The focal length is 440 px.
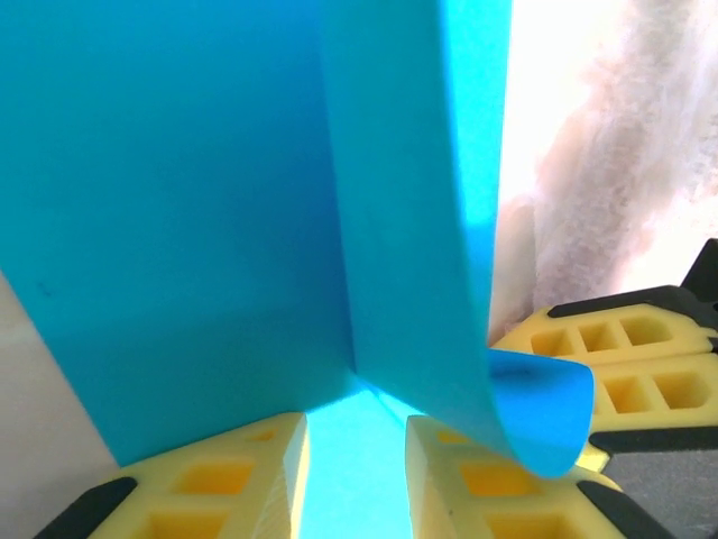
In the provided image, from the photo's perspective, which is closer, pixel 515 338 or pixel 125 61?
pixel 125 61

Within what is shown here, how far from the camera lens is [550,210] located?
131mm

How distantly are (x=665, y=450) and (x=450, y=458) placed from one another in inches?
1.78

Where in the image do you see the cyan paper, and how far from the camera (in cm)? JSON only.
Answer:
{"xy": [191, 225], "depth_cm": 6.4}

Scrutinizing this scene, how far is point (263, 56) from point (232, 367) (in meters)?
0.050

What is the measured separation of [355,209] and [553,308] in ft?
0.266

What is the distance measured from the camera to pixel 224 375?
0.249ft

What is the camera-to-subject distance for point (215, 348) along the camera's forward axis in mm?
73

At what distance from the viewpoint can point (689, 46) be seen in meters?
0.156

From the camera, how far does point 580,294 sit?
0.168m

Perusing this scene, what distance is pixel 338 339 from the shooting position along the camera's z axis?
0.295ft

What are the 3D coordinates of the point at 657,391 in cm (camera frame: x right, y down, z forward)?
(6.6, 2.5, 9.4)

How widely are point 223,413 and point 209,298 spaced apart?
0.076ft

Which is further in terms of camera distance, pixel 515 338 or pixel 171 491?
pixel 515 338

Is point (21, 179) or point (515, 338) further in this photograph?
point (515, 338)

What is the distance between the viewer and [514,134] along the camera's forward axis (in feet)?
0.349

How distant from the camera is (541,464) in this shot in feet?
0.210

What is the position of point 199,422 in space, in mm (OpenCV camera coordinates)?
(-26, 26, 76)
